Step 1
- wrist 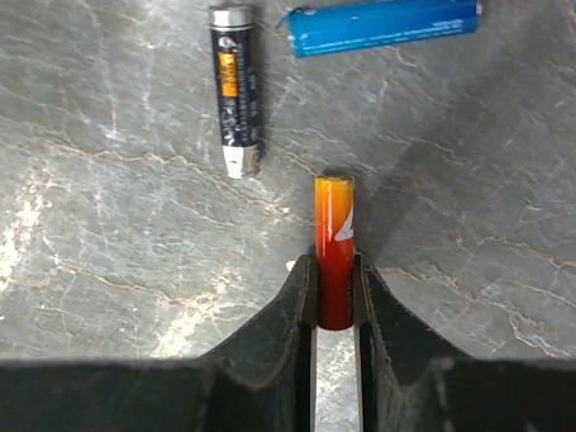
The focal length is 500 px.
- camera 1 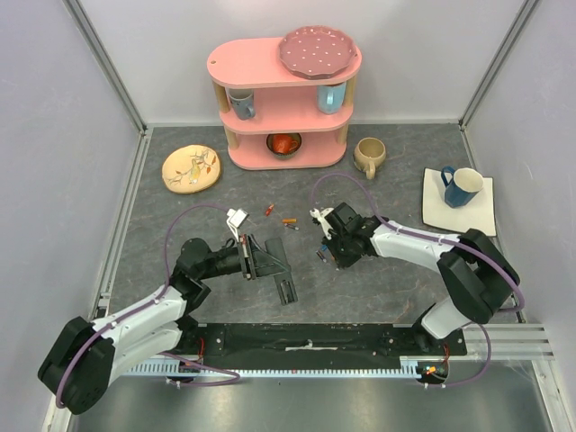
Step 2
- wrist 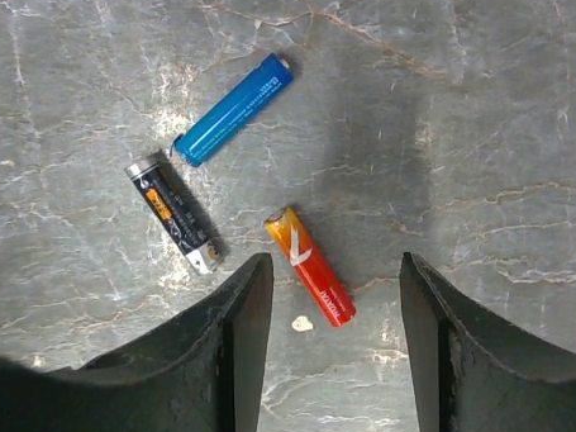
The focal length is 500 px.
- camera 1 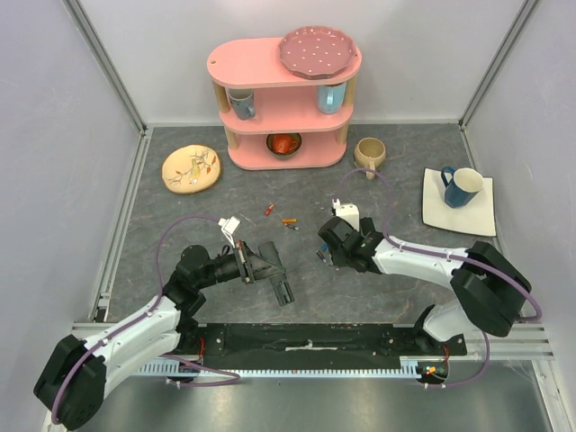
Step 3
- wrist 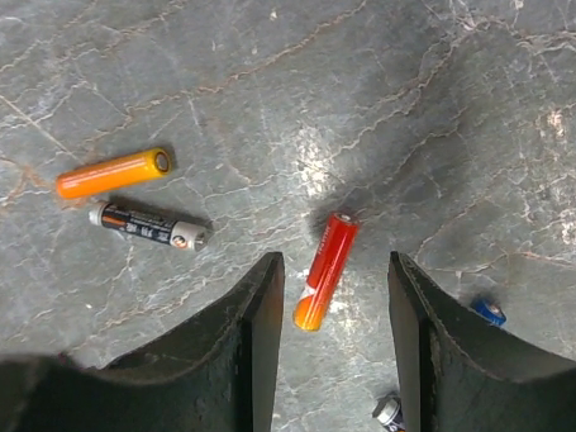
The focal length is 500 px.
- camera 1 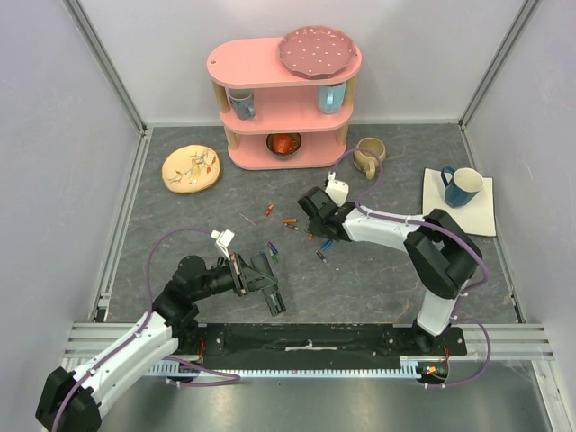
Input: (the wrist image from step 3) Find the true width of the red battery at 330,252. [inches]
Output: about 0.4in
